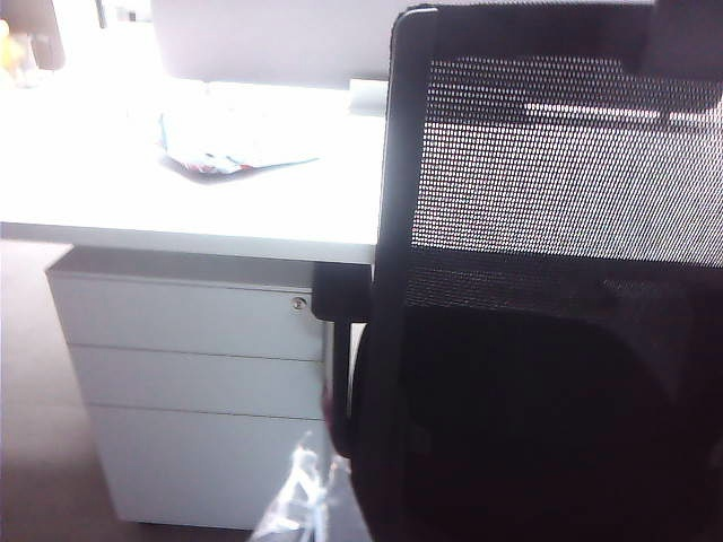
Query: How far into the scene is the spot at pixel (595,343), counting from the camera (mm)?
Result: 541
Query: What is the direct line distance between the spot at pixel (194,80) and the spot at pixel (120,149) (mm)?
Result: 473
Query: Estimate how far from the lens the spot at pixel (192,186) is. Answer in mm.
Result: 660
